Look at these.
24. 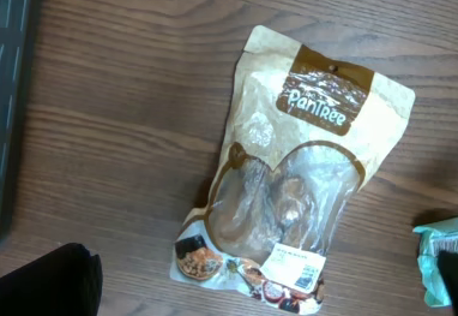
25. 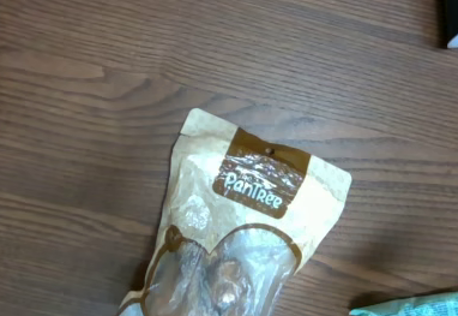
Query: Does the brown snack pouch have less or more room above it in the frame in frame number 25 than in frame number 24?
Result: more
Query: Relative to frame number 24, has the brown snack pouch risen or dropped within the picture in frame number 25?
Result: dropped
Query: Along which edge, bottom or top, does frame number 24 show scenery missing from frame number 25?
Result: bottom
